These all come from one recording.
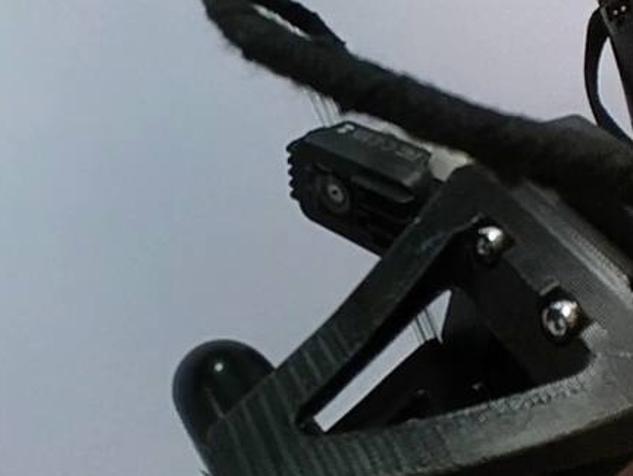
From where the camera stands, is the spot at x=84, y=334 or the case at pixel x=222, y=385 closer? the case at pixel x=222, y=385
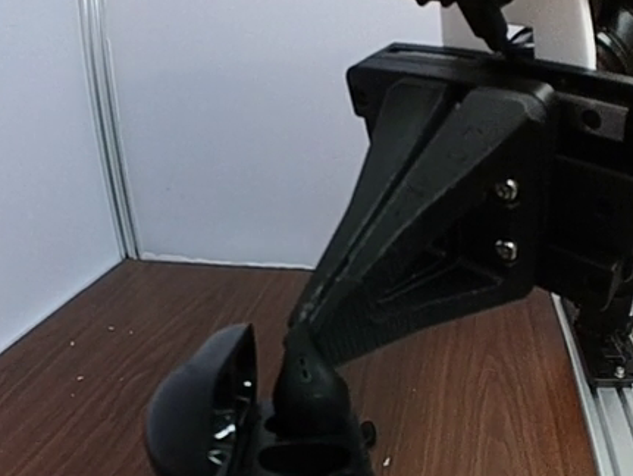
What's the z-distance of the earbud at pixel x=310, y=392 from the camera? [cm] 9 cm
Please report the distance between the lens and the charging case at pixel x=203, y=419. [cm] 8 cm
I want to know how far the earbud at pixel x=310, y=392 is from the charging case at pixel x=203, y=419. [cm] 2 cm
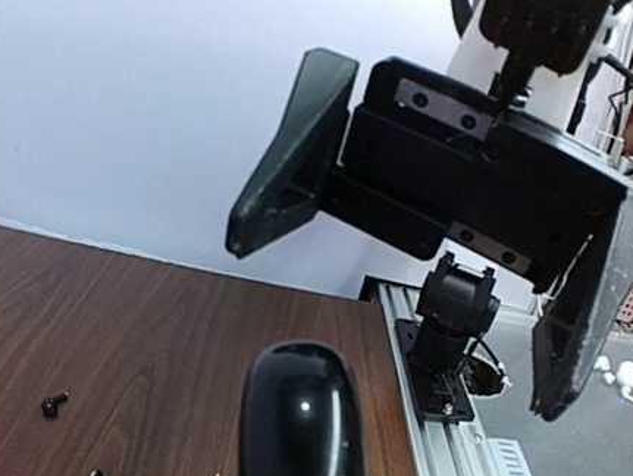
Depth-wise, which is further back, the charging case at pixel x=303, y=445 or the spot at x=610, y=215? the spot at x=610, y=215
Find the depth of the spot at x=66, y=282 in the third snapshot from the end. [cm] 52 cm
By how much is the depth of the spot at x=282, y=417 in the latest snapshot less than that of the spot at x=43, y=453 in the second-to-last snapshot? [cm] 32 cm
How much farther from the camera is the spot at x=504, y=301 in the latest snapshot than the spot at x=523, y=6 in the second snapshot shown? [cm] 68 cm
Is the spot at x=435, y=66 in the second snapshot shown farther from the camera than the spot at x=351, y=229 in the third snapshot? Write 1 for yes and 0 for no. 0
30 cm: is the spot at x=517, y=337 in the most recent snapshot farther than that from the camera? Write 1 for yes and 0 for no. 1
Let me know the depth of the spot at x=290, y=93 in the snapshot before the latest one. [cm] 73 cm
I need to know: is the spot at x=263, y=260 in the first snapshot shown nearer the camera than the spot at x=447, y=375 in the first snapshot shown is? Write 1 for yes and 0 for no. 0
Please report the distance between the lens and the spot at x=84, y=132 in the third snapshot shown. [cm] 70 cm
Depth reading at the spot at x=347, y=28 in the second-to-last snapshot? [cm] 67 cm
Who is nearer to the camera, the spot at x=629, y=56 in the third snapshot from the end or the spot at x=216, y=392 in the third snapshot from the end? the spot at x=216, y=392 in the third snapshot from the end
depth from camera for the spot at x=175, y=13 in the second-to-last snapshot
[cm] 73 cm
